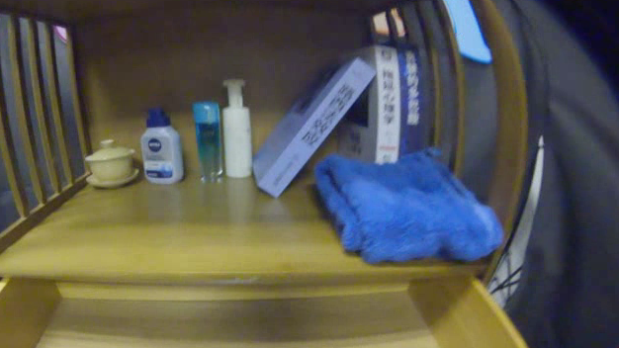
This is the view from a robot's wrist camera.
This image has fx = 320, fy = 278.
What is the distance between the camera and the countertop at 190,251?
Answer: 0.268 m.
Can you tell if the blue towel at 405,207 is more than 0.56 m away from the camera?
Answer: No.
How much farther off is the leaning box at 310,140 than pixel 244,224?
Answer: 0.101 m.
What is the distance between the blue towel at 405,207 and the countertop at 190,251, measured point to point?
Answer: 0.210 m.
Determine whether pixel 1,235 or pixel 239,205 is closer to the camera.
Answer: Pixel 1,235.
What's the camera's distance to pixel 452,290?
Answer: 0.385 m.
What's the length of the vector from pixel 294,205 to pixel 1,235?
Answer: 0.360 m.
